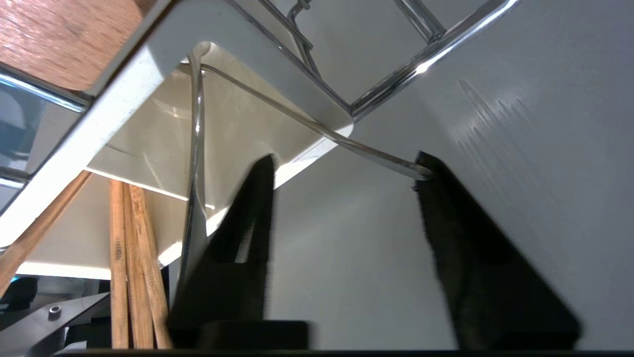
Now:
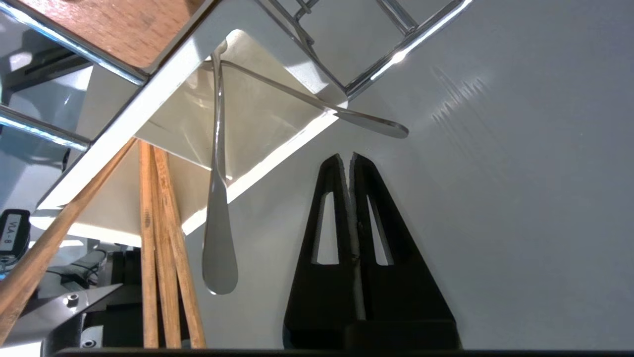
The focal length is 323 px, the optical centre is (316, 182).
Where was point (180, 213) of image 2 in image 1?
[156, 244]
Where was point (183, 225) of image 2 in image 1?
[159, 258]
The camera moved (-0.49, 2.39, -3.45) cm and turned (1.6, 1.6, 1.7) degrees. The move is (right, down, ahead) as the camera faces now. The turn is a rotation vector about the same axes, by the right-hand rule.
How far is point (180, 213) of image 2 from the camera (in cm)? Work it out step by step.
In image 1: (156, 244)
Lens distortion: small
With the camera's turn undone = (156, 244) rotated by (-1.6, -1.6, -1.7) degrees = (146, 259)
Shift in y = 259 - 213 = 46 px
Pixels from centre = 259 - 182 = 77 px
Depth = (focal length * move down - pixels from centre * move ahead) / shift = (323 * 2.39 - 77 * (-3.45)) / 46 = (771.97 - (-265.65)) / 46 = 1037.62 / 46 = 22.6 cm
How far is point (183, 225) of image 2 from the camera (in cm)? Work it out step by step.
In image 1: (159, 258)
Lens distortion: small
With the camera's turn undone = (159, 258) rotated by (-1.6, -1.6, -1.7) degrees = (149, 274)
Shift in y = 274 - 225 = 49 px
Pixels from centre = 274 - 182 = 92 px
Depth = (focal length * move down - pixels from centre * move ahead) / shift = (323 * 2.39 - 92 * (-3.45)) / 49 = (771.97 - (-317.4)) / 49 = 1089.37 / 49 = 22.2 cm
